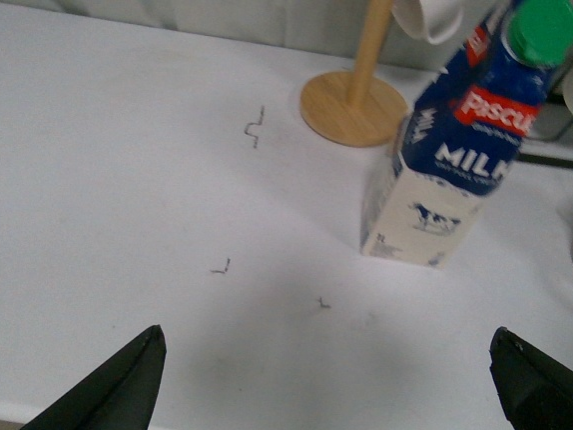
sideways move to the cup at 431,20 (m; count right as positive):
+0.13
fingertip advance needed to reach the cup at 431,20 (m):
0.34
